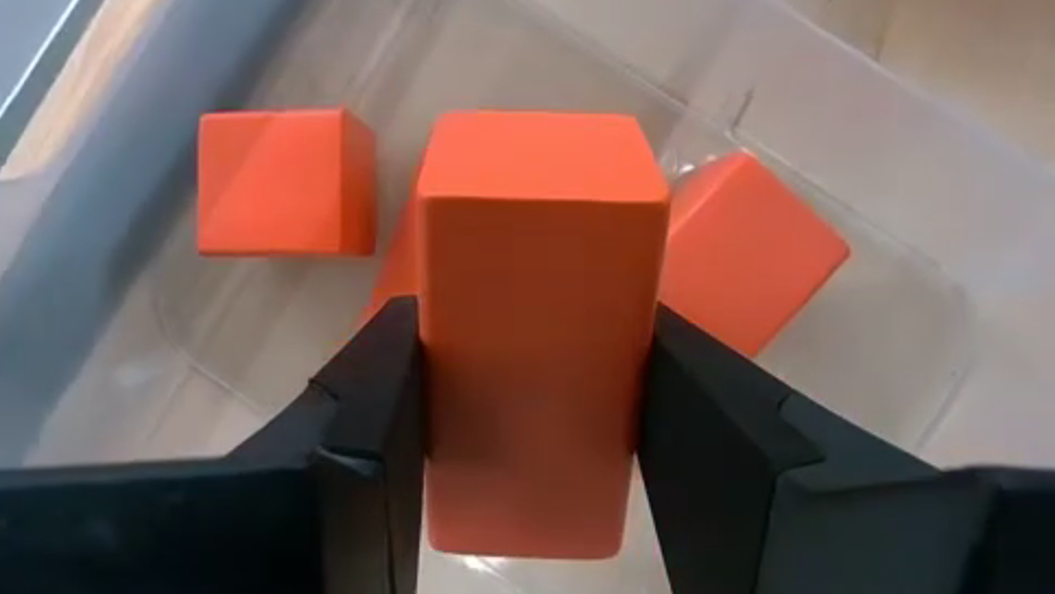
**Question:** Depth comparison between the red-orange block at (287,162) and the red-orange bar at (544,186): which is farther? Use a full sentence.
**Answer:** In this photo, of the red-orange block at (287,162) and the red-orange bar at (544,186), the more distant one is the red-orange block.

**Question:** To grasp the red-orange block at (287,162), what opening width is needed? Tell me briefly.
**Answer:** The red-orange block at (287,162) is approximately 37 millimeters in width.

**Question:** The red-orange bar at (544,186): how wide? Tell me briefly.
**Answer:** Width-wise, the red-orange bar at (544,186) comes in at 28 millimeters.

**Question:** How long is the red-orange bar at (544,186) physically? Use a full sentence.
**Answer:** The maximum extent of the red-orange bar at (544,186) is roughly 64 millimeters.

